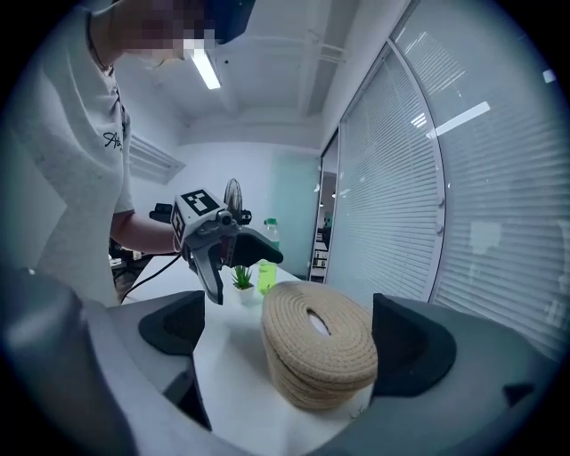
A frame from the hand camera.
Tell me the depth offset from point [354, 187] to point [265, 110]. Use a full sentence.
Depth-wise, point [265, 110] exceeds point [354, 187] by 111.6 cm.
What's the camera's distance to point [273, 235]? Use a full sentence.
Point [273, 235] appears at a camera distance of 40.6 cm.
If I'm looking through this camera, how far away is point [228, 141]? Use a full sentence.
Measured from the camera, point [228, 141] is 213.6 cm away.
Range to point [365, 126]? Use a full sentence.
The camera is separated from point [365, 126] by 81.4 cm.
